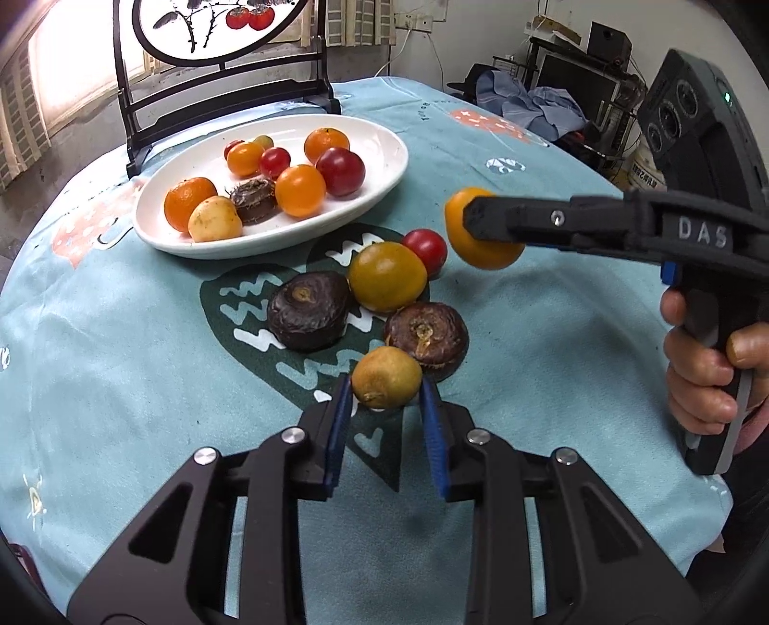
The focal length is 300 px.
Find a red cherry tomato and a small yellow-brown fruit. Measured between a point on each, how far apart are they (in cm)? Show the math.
Red cherry tomato: at (426, 250), depth ≈ 17.1 cm
Small yellow-brown fruit: at (387, 378), depth ≈ 11.0 cm
Difference in the image plane ≈ 6.4 cm
Depth difference = 17.1 − 11.0 = 6.1 cm
Distance = √(difference in the image plane² + depth difference²) = √(6.4² + 6.1²) = 8.8 cm
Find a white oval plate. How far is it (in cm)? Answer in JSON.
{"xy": [379, 140], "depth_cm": 26.9}
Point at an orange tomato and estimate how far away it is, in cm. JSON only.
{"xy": [485, 256], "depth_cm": 12.4}
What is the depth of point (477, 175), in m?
0.276
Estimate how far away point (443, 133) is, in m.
0.336
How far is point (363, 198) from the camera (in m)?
0.176
